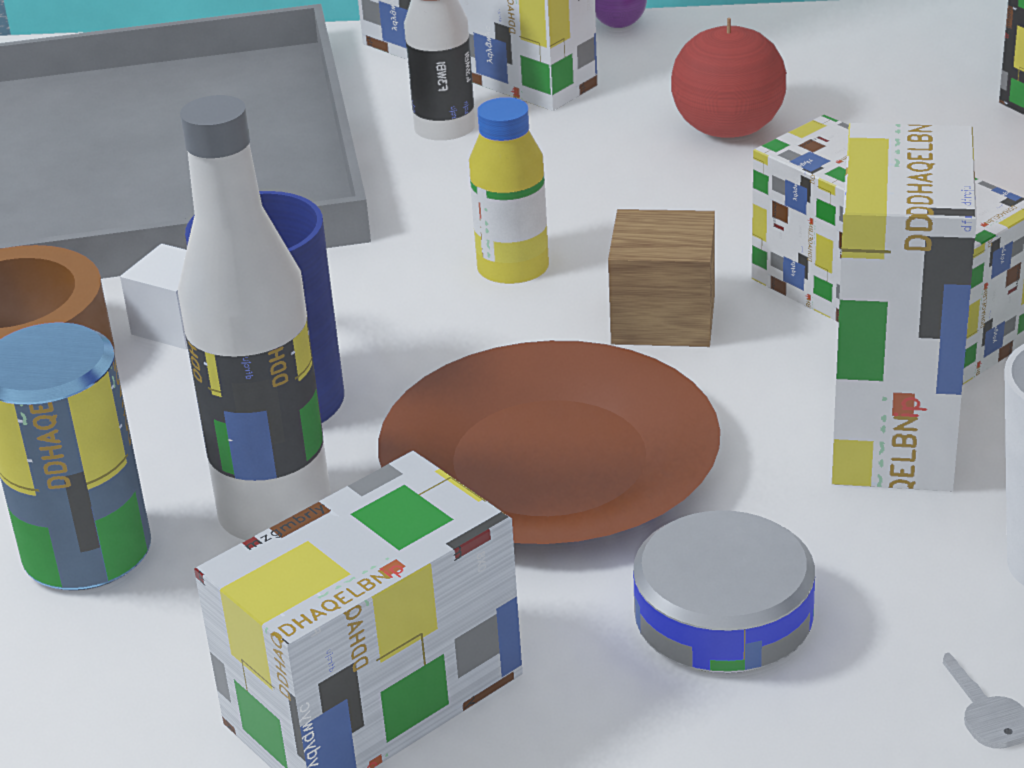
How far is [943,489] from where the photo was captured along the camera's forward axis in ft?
3.387

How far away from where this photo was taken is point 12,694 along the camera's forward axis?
0.947 m

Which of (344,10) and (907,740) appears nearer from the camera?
(907,740)

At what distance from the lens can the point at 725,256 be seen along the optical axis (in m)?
1.235

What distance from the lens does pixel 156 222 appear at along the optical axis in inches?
51.29

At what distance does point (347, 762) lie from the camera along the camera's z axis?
2.886ft

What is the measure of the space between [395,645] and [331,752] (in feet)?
0.177

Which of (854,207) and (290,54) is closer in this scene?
(854,207)

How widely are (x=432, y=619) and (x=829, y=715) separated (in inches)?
7.30

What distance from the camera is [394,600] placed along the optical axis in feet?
2.808

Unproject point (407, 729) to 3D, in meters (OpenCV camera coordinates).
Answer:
(-0.047, 0.154, 0.898)

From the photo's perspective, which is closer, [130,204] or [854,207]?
[854,207]

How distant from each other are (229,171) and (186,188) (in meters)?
0.422

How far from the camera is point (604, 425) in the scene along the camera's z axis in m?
1.090

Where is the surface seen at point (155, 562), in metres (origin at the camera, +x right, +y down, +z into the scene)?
(-0.181, 0.091, 1.022)

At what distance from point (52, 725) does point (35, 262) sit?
0.352 metres

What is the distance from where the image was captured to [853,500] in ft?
3.384

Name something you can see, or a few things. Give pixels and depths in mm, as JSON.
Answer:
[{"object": "key", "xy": [988, 712], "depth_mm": 896}]
